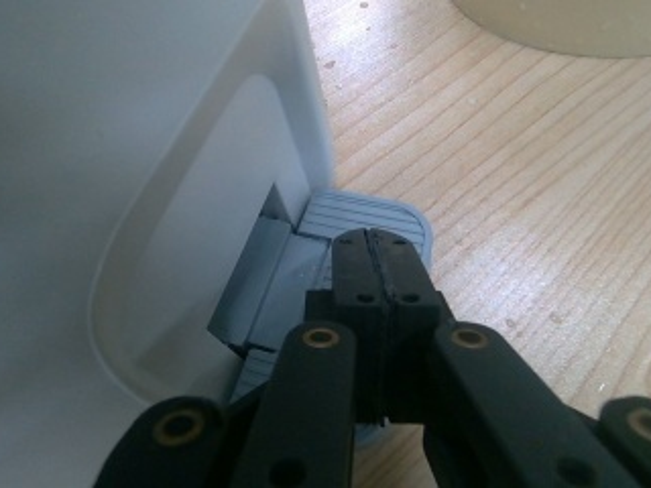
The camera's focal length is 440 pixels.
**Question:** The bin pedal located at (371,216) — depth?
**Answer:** Somewhere near 12.3 centimetres.

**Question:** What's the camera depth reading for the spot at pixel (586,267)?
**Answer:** Somewhere near 12.0 centimetres.

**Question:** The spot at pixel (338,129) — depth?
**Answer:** Looks like 16.3 centimetres.

